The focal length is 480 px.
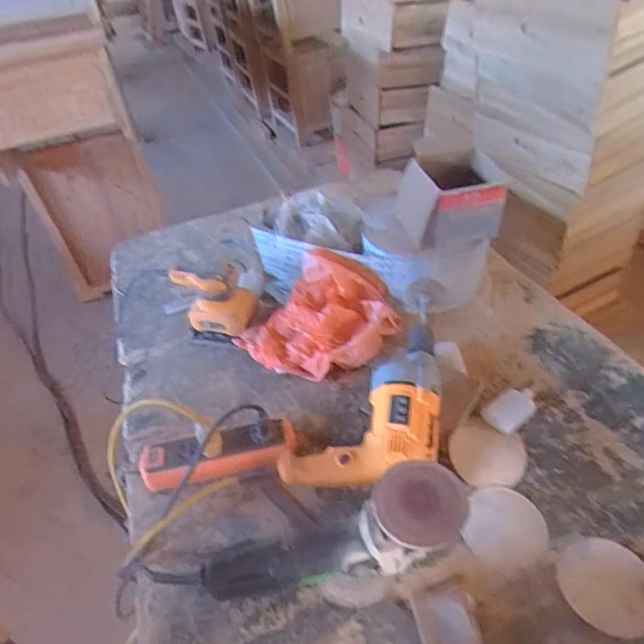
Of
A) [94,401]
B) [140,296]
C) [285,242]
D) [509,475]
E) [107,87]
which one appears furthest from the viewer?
[94,401]

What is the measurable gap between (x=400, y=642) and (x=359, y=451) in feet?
0.668

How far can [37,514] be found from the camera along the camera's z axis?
4.444 feet

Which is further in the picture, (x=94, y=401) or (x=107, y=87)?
(x=94, y=401)

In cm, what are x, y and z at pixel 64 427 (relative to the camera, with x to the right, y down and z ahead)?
(-81.9, 33.4, 151.3)

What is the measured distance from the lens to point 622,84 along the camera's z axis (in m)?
1.039

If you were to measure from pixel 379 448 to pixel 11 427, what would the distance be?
1.435 meters

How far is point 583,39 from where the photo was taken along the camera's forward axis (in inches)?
42.69

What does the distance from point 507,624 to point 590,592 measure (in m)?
0.095

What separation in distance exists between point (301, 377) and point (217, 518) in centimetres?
23.7

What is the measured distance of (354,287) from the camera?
0.792 meters

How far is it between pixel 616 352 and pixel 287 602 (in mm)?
587

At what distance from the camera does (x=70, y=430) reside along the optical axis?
1508 mm

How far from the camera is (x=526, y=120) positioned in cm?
127.9

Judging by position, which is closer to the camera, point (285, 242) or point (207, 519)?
point (207, 519)

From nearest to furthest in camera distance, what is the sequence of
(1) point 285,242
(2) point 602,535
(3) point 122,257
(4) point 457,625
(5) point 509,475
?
(4) point 457,625 < (2) point 602,535 < (5) point 509,475 < (1) point 285,242 < (3) point 122,257

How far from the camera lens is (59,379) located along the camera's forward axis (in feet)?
6.046

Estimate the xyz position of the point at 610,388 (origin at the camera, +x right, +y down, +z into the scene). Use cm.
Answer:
(41.2, 9.5, 68.2)

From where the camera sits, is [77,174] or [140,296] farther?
[77,174]

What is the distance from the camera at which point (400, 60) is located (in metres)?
1.644

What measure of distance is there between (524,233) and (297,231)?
24.95 inches

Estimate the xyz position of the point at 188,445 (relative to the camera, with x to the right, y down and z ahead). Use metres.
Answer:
(-0.179, 0.167, 0.641)

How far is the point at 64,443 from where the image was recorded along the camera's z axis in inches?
57.44
